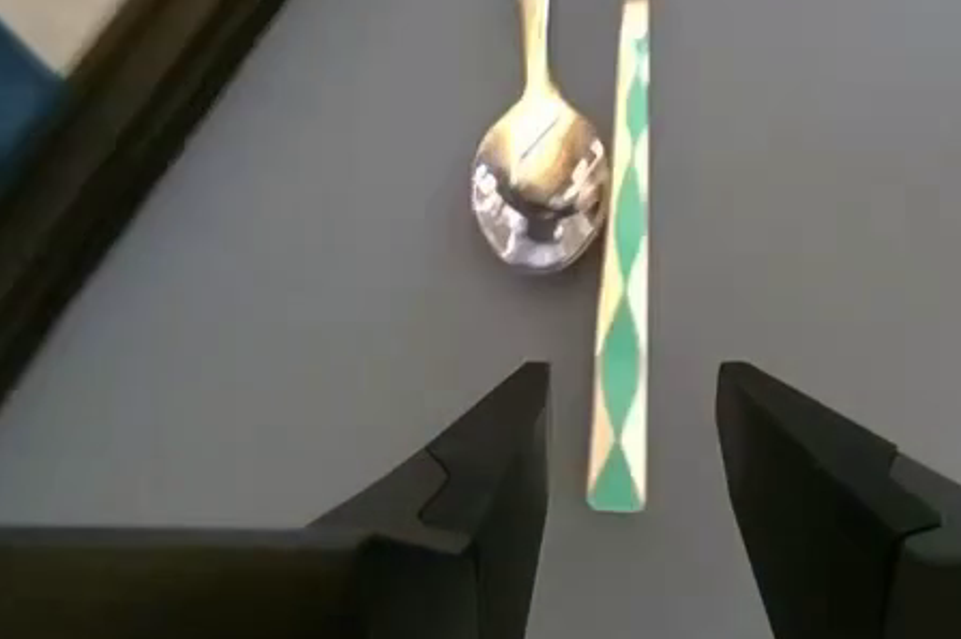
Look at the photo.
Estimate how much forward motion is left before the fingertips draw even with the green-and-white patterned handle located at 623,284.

Roughly 1.2in.

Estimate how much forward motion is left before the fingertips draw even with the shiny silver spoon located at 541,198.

Roughly 1.4in.

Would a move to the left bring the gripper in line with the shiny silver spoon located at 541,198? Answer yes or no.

Yes.

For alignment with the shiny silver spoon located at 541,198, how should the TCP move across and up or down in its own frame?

0.6in to the left, then 0.9in up.

